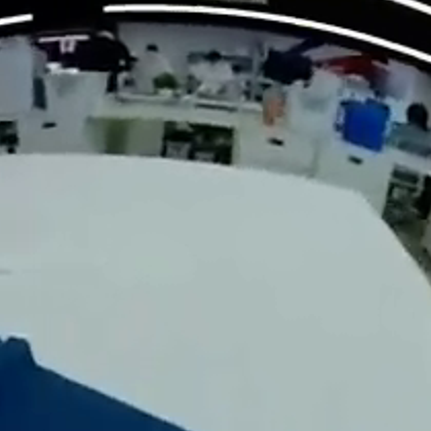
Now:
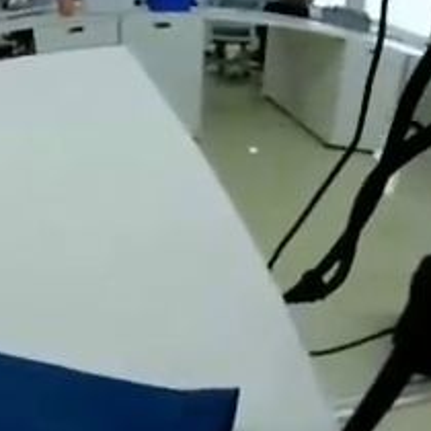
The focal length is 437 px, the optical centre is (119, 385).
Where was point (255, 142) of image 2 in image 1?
hidden
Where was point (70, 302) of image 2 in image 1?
out of view
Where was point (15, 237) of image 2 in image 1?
[376, 427]
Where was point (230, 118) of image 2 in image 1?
hidden
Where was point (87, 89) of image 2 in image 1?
[356, 244]
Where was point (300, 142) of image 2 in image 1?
out of view
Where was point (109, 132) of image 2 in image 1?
[405, 316]
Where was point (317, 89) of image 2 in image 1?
out of view
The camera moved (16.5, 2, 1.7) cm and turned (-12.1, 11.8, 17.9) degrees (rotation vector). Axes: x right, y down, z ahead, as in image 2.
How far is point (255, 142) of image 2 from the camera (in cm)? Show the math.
In image 1: hidden, so can't triangulate
Depth: about 209.2 cm
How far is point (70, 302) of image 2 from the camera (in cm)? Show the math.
In image 1: out of view, so can't triangulate
Depth: about 20.5 cm
